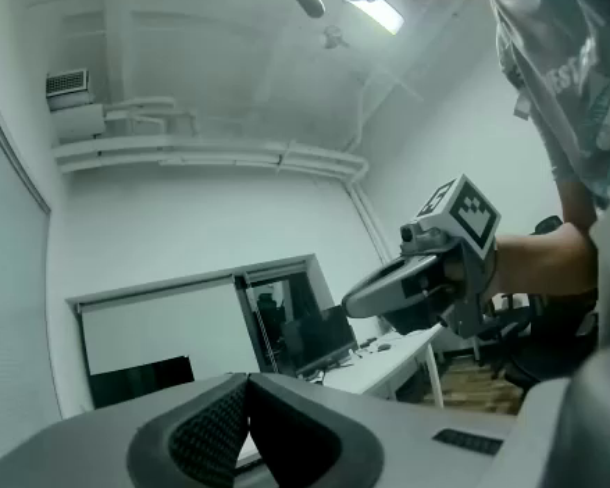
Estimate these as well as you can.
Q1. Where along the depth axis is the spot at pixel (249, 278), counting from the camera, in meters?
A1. around 1.917 m

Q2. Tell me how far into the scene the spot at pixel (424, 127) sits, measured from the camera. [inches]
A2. around 100.1 in

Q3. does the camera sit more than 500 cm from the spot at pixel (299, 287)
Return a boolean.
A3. false

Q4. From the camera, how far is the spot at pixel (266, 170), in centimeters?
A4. around 250.6 cm

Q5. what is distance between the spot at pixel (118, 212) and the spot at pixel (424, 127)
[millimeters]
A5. around 3538 mm

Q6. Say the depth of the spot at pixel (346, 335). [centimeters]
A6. around 167.9 cm

